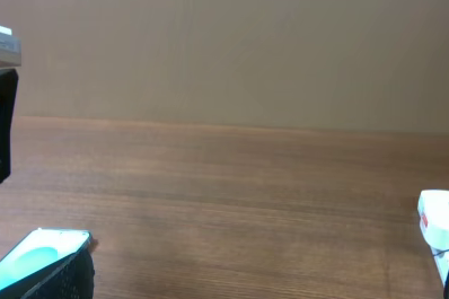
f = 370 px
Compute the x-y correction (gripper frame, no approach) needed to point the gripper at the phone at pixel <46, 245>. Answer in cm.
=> Left by 22.8 centimetres, then down by 18.0 centimetres
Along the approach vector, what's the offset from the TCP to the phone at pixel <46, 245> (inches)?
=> 8.5 inches
